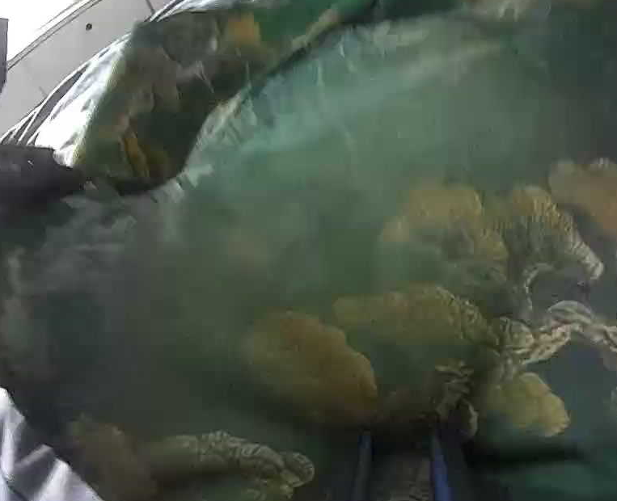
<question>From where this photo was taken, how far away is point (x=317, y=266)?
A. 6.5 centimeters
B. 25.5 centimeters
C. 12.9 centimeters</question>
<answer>C</answer>
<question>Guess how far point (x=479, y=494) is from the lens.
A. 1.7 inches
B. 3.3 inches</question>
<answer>B</answer>
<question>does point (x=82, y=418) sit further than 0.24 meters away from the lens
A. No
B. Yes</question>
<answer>A</answer>
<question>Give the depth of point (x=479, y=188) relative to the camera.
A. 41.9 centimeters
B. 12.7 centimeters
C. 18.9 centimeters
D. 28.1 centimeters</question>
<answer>B</answer>
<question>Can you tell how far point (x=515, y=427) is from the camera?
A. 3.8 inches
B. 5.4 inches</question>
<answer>A</answer>
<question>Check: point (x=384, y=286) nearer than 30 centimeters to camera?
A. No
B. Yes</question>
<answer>B</answer>
